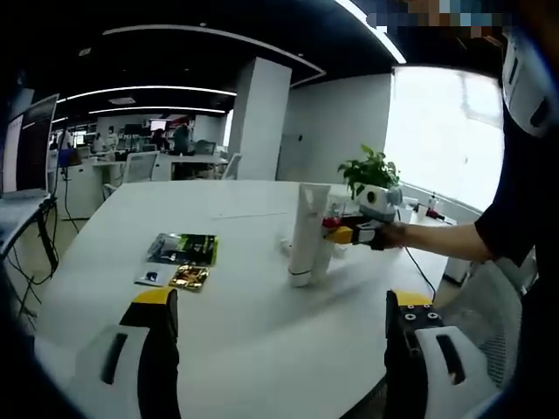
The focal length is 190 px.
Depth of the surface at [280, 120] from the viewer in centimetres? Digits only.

296

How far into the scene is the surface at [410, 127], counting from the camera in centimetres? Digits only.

191

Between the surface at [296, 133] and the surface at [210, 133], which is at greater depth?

surface at [210, 133]

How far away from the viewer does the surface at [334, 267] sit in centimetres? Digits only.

39

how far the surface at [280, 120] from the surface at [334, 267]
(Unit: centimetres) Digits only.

308

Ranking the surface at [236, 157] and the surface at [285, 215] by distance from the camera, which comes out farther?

surface at [236, 157]

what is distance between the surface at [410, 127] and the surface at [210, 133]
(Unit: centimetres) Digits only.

548

